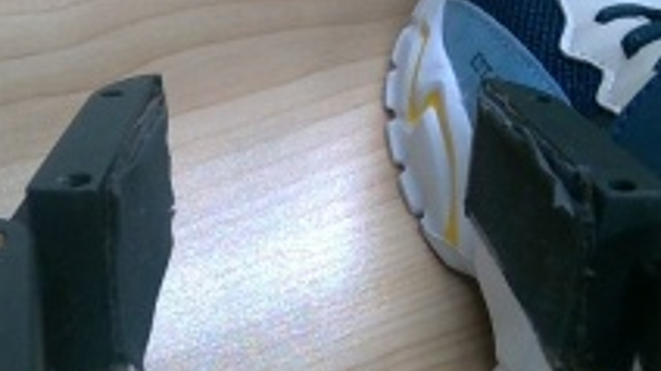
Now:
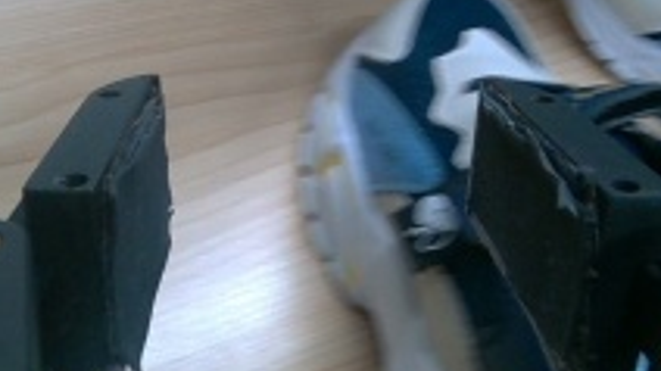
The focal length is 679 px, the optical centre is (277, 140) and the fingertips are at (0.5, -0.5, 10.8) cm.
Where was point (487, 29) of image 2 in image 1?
out of view
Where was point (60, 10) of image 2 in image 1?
out of view
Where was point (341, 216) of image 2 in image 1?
[438, 165]
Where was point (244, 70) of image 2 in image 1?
out of view
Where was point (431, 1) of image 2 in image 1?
out of view
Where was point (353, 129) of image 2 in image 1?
[450, 66]
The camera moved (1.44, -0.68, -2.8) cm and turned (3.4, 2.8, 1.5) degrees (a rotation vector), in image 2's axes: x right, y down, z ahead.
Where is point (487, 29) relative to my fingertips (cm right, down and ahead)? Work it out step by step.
In image 1: out of view, so can't triangulate
Estimated depth ≈ 23.5 cm
Right of the camera = (x - centre x) · depth / focal length = (487 - 277) · 23.5 / 679 = 7.3 cm
Down from the camera = (y - centre y) · depth / focal length = (29 - 140) · 23.5 / 679 = -3.8 cm
From the fingertips = (right, down, depth) - fingertips = (7.3, -3.8, 23.5) - (0.5, -0.5, 10.8) = (6.8, -3.3, 12.7) cm
Between the fingers? no
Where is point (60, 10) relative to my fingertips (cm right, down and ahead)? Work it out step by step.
In image 1: out of view, so can't triangulate
Estimated depth ≈ 23.7 cm
Right of the camera = (x - centre x) · depth / focal length = (60 - 277) · 23.7 / 679 = -7.6 cm
Down from the camera = (y - centre y) · depth / focal length = (10 - 140) · 23.7 / 679 = -4.5 cm
From the fingertips = (right, down, depth) - fingertips = (-7.6, -4.5, 23.7) - (0.5, -0.5, 10.8) = (-8.1, -4.0, 12.9) cm
Between the fingers? no
